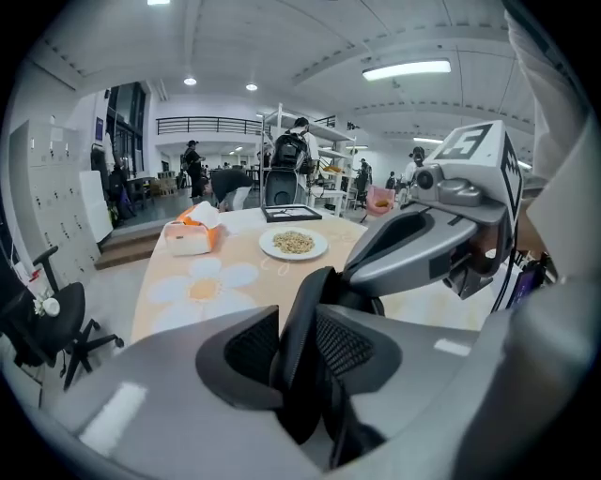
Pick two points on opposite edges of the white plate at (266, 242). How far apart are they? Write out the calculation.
Physical span: about 14.9 cm
Edges: (259, 241), (326, 246)
Span in pixels = sqrt((326 - 259)^2 + (246 - 241)^2) = 67 px
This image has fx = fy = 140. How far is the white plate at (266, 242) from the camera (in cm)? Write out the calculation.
Depth = focal length * physical span / span in pixels = 140 * 14.9 / 67 = 31.1 cm
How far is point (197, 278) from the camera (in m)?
0.20
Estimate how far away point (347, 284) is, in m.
0.11
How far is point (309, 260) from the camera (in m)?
0.27
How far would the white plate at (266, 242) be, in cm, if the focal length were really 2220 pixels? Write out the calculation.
Depth = focal length * physical span / span in pixels = 2220 * 14.9 / 67 = 493.7 cm
